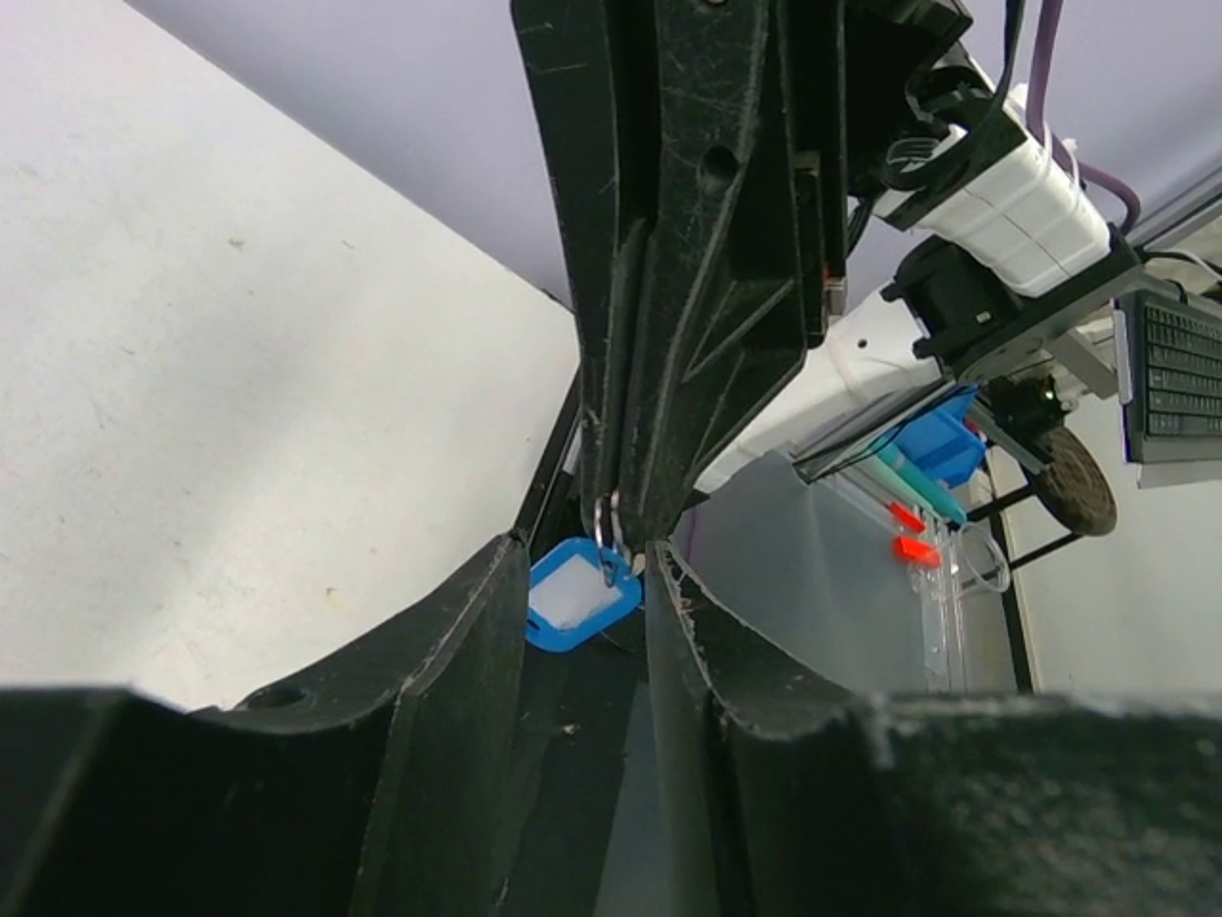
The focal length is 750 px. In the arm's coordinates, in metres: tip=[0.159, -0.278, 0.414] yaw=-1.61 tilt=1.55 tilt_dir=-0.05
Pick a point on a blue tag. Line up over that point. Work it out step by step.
Blue tag: pixel (575, 606)
Where the gripper would land: (208, 857)
Gap right in the picture: about 0.013 m
Gap up in the picture: about 0.002 m
Picture right, in the arm's axes = (cos(yaw), sin(yaw)) = (cos(-1.61), sin(-1.61)) = (-0.039, -0.999)
Picture up, in the arm's axes = (-sin(yaw), cos(yaw)) = (0.999, -0.039)
Move = gap right * picture right + gap up * picture up = 0.013 * (-0.039, -0.999) + 0.002 * (0.999, -0.039) = (0.001, -0.013) m
New position = tip + move = (0.159, -0.278) + (0.001, -0.013) = (0.160, -0.291) m
Distance to move = sqrt(0.001^2 + (-0.013)^2) = 0.013 m
Already lined up (within 0.02 m)? 0.013 < 0.02, so yes
